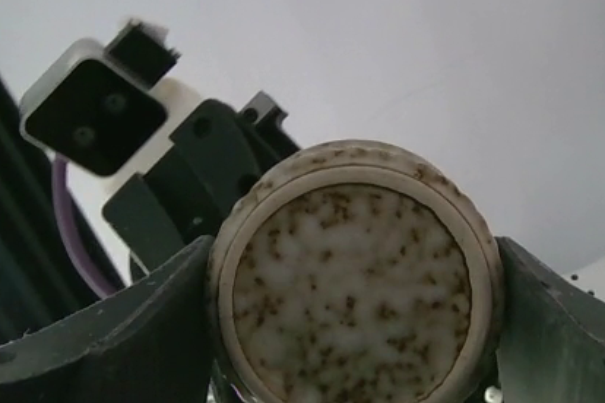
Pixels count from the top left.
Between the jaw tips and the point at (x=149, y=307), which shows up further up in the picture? In the picture, the jaw tips appear further up.
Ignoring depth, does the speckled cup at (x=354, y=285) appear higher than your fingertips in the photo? No.
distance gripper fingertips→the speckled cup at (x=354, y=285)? Around 2.9 cm, I'd say.
